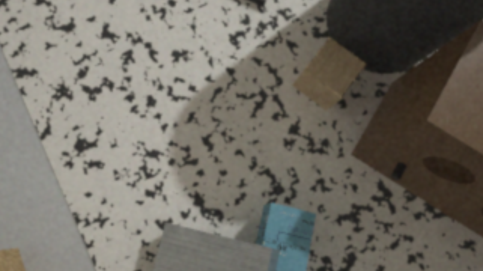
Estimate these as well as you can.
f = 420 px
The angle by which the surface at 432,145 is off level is 90°.
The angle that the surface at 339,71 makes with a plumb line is 90°.
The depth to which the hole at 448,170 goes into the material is 0.009 m.
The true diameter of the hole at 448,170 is 0.031 m.
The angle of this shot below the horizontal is 75°.
